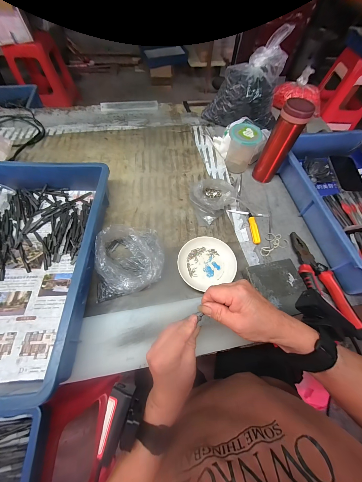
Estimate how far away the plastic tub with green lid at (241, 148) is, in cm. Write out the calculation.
Endpoints: (246, 122), (239, 173)
Actual size ≈ 14.0 cm
Apparent size = √((246 - 239)² + (173 - 122)²) = 51 px
Focal length ≈ 190 px
Depth = focal length · actual size / apparent size = 190 · 14.0 / 51 = 52.2 cm
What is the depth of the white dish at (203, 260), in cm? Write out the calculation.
Endpoints: (177, 264), (237, 264)
Actual size ≈ 12.6 cm
Apparent size = 237 - 177 = 60 px
Depth = focal length · actual size / apparent size = 190 · 12.6 / 60 = 39.9 cm
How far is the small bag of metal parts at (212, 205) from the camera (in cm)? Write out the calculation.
Endpoints: (208, 178), (208, 225)
Actual size ≈ 11.7 cm
Apparent size = 225 - 178 = 47 px
Depth = focal length · actual size / apparent size = 190 · 11.7 / 47 = 47.3 cm
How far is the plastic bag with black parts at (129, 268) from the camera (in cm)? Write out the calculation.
Endpoints: (114, 225), (114, 298)
Actual size ≈ 14.6 cm
Apparent size = 298 - 225 = 73 px
Depth = focal length · actual size / apparent size = 190 · 14.6 / 73 = 38.0 cm
